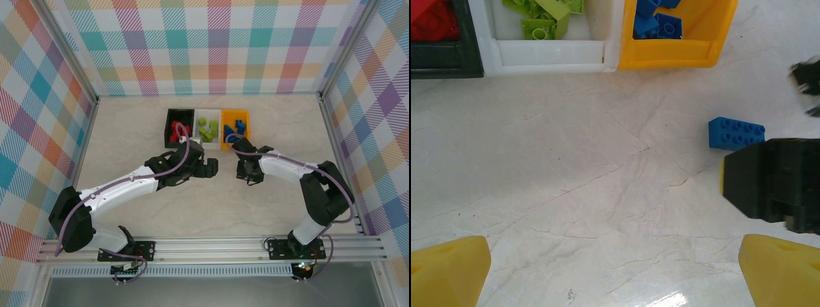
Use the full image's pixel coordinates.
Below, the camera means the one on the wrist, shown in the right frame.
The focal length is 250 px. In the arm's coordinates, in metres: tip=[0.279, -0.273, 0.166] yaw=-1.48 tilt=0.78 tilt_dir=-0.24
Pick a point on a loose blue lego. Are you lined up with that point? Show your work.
Loose blue lego: at (736, 133)
Going straight down, the gripper lands at: (563, 235)
Error right in the picture ~ 0.187 m
Error up in the picture ~ 0.108 m
Picture right, in the arm's axes = (cos(yaw), sin(yaw)) = (cos(-1.48), sin(-1.48)) = (0.091, -0.996)
Picture up, in the arm's axes = (-sin(yaw), cos(yaw)) = (0.996, 0.091)
Move = error right * picture right + error up * picture up = 0.187 * (0.091, -0.996) + 0.108 * (0.996, 0.091) = (0.125, -0.176) m
New position = tip + move = (0.279, -0.273) + (0.125, -0.176) = (0.404, -0.449) m
Length of the move = sqrt(0.125**2 + (-0.176)**2) = 0.216 m
Lined up (within 0.02 m)? 0.216 >= 0.02, so no
